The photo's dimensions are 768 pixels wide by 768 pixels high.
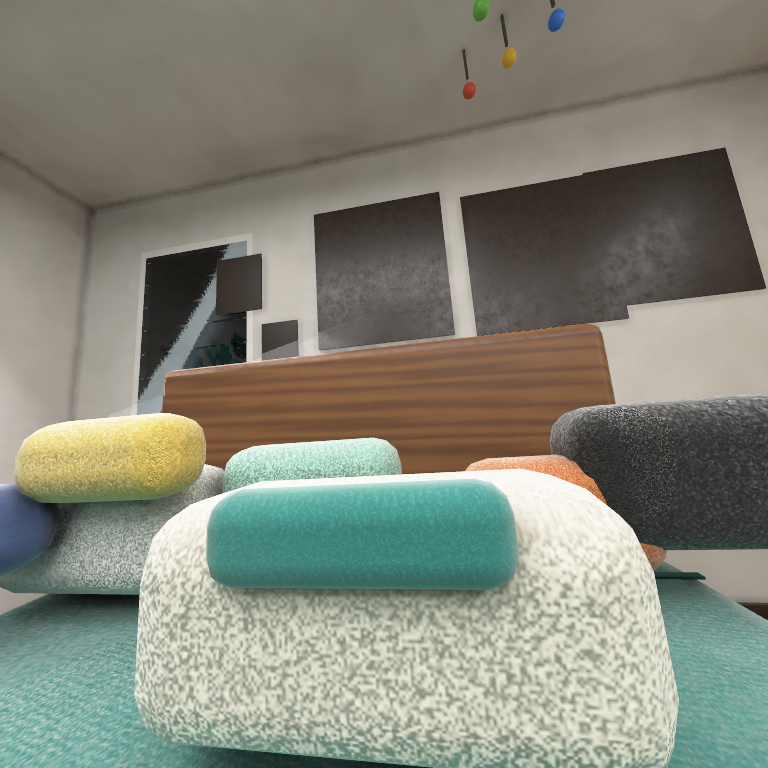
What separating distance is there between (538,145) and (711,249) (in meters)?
1.042

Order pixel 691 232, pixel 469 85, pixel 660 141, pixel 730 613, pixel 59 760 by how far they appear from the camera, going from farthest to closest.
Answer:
pixel 660 141 > pixel 691 232 > pixel 469 85 > pixel 730 613 > pixel 59 760

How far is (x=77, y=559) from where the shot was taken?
519mm

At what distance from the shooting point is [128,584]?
0.505 metres

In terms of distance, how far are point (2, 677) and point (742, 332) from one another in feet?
8.241

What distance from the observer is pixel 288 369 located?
3.239 ft

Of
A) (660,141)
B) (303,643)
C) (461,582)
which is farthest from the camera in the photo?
(660,141)

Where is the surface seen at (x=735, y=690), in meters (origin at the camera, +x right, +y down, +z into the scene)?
(0.368, 0.321, 0.309)

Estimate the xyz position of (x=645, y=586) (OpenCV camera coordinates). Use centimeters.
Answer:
(17.6, 13.6, 19.9)

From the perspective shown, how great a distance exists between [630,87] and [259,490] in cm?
261.5

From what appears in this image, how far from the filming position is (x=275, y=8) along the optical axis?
1.218 metres

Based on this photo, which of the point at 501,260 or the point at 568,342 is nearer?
the point at 568,342

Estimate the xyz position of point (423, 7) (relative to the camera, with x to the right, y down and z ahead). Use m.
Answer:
(0.166, -1.587, 1.245)

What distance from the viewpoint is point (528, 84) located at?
1.558 m

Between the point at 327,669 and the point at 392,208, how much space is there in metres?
2.003

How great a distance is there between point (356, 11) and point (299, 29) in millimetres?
257

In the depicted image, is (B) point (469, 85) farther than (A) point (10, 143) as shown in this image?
No

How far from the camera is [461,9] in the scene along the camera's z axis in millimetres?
1259

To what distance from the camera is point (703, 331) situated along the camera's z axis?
1.425 metres

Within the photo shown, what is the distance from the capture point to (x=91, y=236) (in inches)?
83.90

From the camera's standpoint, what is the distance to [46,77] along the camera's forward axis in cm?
138.8

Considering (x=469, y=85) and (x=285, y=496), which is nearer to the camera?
(x=285, y=496)

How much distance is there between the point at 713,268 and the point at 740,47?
3.645ft
